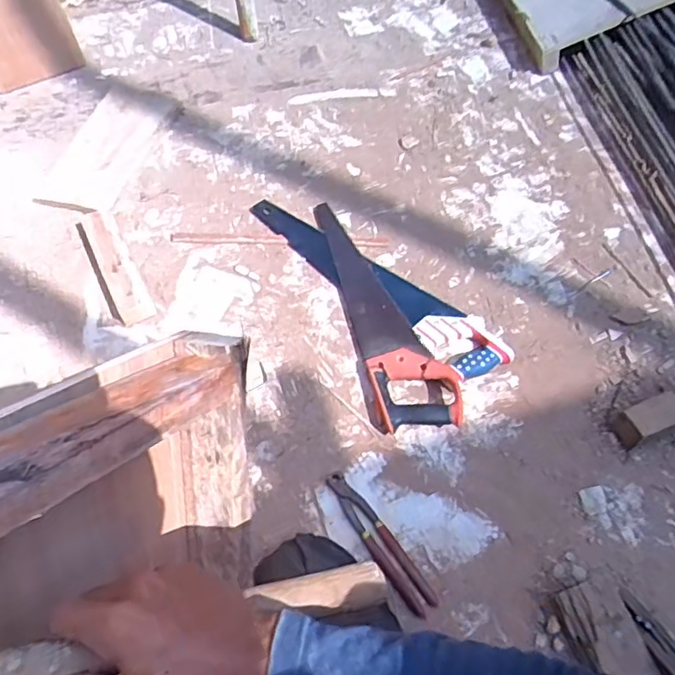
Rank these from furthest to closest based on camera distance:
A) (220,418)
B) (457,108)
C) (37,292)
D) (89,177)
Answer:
(457,108) > (89,177) > (37,292) > (220,418)

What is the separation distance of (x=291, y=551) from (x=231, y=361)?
294 millimetres

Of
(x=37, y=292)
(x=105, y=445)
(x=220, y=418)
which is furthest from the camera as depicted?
(x=37, y=292)

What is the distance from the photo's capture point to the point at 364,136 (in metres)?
1.23

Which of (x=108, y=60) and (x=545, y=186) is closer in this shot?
(x=545, y=186)

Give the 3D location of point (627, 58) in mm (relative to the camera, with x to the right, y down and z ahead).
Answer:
(628, -604, 1230)

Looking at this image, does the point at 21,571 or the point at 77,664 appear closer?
the point at 77,664

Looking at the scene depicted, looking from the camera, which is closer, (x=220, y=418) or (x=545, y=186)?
(x=220, y=418)

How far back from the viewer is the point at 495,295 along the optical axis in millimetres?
1022

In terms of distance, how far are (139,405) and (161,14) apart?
4.477ft

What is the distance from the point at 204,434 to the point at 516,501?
49.4 cm

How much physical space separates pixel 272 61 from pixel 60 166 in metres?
0.55

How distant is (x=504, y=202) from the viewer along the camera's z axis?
1123 millimetres

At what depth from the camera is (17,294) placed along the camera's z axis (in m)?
1.02

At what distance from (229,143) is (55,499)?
995mm

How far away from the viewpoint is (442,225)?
109.9 cm

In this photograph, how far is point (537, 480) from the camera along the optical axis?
84.7cm

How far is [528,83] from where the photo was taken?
1316 millimetres

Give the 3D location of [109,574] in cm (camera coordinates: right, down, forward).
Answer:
(-20.7, 21.5, 51.5)

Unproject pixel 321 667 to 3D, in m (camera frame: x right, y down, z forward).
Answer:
(-0.009, 0.191, 0.328)

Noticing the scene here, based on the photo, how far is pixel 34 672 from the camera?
0.33 meters

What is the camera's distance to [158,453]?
0.56m

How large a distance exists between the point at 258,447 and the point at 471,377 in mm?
359
